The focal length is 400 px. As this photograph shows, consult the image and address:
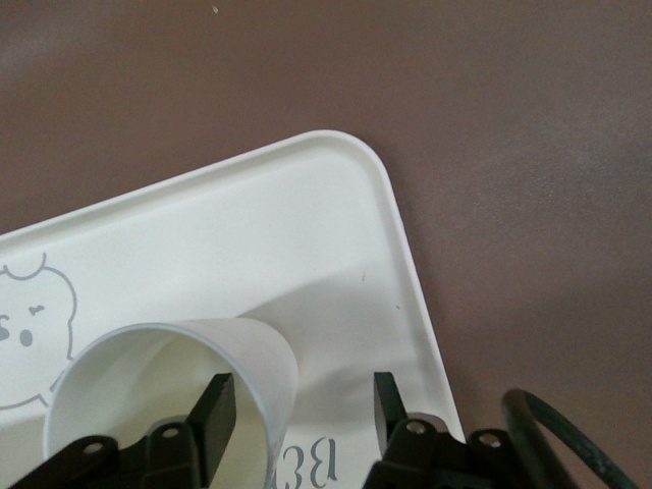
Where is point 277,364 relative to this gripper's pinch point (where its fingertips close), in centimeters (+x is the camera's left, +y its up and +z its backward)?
(1.1, 1.0, -0.1)

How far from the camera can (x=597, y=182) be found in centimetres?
18.6

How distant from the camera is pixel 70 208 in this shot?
0.23 metres

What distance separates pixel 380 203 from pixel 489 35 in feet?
0.33

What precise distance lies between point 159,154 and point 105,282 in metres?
0.08

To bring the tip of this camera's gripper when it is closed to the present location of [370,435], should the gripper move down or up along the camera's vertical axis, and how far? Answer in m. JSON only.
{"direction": "down", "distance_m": 0.034}

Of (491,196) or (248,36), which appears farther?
(248,36)

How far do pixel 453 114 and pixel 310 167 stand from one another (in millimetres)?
77

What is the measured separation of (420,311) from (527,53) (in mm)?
137

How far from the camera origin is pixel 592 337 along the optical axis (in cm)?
18.4

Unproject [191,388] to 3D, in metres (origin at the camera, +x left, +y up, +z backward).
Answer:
(0.068, -0.071, -0.195)

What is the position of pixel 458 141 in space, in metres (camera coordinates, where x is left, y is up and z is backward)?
(-0.065, 0.052, -0.196)

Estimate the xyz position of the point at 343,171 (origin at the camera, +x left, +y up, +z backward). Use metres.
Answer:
(-0.008, 0.038, -0.200)

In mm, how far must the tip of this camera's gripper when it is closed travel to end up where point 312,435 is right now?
50

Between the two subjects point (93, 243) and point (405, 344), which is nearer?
point (405, 344)

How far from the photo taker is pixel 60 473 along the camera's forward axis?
95 millimetres

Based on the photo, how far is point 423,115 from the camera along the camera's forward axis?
0.20m

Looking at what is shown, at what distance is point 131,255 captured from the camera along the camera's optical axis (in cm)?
21.6

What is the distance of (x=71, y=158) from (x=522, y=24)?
0.832 ft

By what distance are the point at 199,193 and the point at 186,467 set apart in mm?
149

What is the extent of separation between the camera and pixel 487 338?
0.626ft

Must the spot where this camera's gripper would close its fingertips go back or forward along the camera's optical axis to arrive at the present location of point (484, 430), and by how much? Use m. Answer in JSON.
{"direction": "back", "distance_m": 0.054}

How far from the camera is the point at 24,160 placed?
231 millimetres

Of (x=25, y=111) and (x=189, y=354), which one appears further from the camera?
(x=25, y=111)

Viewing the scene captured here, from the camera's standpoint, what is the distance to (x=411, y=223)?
0.650 ft
